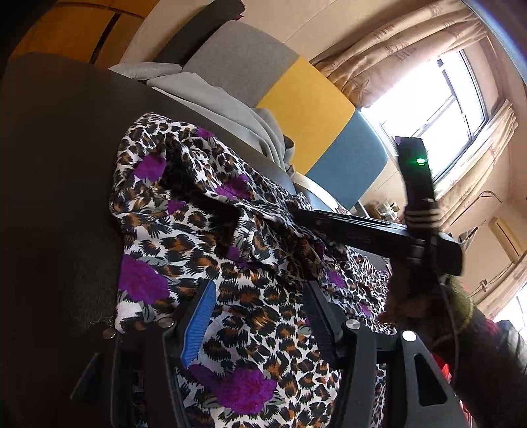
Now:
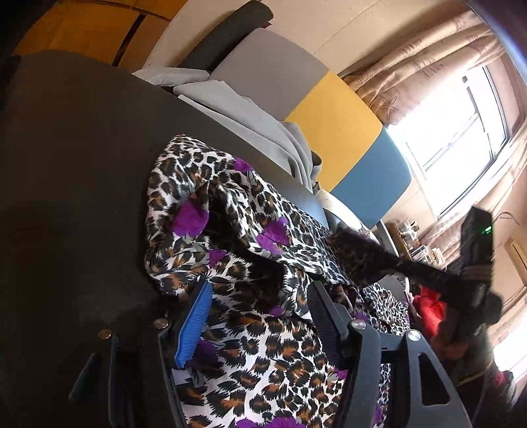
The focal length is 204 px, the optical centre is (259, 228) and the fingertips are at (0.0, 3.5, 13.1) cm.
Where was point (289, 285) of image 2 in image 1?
[245, 227]
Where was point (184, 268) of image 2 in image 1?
[145, 212]
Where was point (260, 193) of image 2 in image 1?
[220, 154]
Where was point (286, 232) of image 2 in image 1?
[246, 187]
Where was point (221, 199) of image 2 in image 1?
[176, 147]
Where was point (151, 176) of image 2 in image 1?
[120, 143]
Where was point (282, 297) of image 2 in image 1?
[237, 237]
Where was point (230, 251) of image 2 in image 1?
[189, 202]
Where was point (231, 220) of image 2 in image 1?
[186, 167]
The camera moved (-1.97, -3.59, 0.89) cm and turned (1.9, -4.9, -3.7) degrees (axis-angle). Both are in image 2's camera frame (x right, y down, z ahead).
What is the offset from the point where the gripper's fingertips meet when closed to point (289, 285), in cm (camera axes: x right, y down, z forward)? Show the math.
Same point in image 1: (245, 227)
Lens distortion: small
Without the rotation = (245, 227) rotated by (-1.9, 4.9, 3.7) degrees = (262, 233)
Parallax in y = 233 − 285 = -52 px
Pixels from centre = 233 − 228 = 5 px
Depth = (focal length × move down − pixels from centre × move ahead) / parallax = (204 × (-3.59) − 5 × 0.89) / (-52) = (-732.36 − 4.45) / (-52) = -736.81 / (-52) = 14.2 cm
Right of the camera = (x − centre x) × depth / focal length = (289 − 259) × 14.2 / 204 = 2.1 cm
Down from the camera = (y − centre y) × depth / focal length = (285 − 228) × 14.2 / 204 = 4.0 cm
Offset = (right, down, depth) − fingertips = (2.1, 4.0, 14.2) − (0.0, 3.5, 13.1) = (2.1, 0.5, 1.1) cm
Would closing now pinch that exact spot? maybe
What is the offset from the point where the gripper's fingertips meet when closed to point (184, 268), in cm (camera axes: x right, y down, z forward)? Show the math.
Same point in image 1: (145, 212)
Lens distortion: too large to triangulate
Estimated depth ≈ 11.6 cm
Right of the camera ≈ -4.6 cm
Down from the camera ≈ 2.4 cm
Offset = (right, down, depth) − fingertips = (-4.6, 2.4, 11.6) − (0.0, 3.5, 13.1) = (-4.6, -1.1, -1.5) cm
Would closing now pinch that exact spot? maybe
